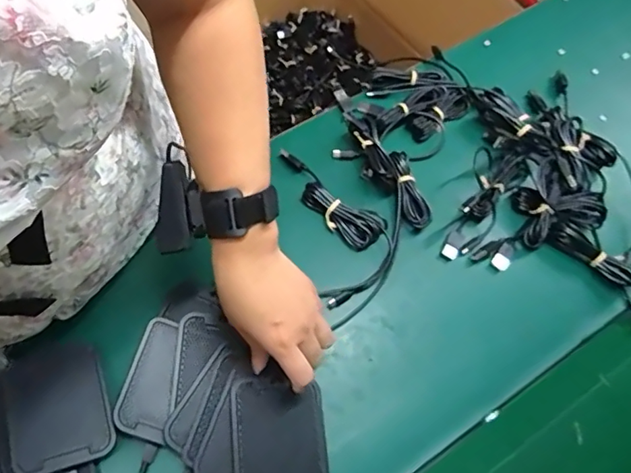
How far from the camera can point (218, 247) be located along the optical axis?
1.239ft

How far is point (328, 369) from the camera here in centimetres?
47.4

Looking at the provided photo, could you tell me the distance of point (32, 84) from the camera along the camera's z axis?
174mm

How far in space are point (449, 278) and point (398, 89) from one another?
0.757 feet

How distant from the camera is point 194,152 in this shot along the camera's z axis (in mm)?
362

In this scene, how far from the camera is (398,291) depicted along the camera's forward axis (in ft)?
1.724

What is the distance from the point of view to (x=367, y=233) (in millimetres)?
529

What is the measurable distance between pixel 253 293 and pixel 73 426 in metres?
0.193

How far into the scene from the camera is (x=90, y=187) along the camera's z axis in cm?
33.1

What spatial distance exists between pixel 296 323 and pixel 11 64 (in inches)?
10.89

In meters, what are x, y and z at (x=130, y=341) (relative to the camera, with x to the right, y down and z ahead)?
(-0.171, 0.097, 0.458)

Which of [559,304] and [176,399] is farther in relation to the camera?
[559,304]

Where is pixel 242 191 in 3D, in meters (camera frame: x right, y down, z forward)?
(-0.052, -0.032, 0.361)

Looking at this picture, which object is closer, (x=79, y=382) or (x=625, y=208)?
(x=79, y=382)

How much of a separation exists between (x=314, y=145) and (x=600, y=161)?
309mm

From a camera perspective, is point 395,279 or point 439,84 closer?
point 395,279

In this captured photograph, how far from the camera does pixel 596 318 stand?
0.551 m

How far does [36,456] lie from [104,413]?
5.9 centimetres

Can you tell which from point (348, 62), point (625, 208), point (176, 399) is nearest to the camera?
point (176, 399)

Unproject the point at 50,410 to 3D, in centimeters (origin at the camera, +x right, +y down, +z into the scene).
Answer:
(-22.0, 14.5, 40.5)

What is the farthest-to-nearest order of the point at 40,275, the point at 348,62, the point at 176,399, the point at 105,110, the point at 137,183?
1. the point at 348,62
2. the point at 176,399
3. the point at 137,183
4. the point at 40,275
5. the point at 105,110

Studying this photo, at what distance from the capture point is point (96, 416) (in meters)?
0.414

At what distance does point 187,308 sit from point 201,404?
92 mm
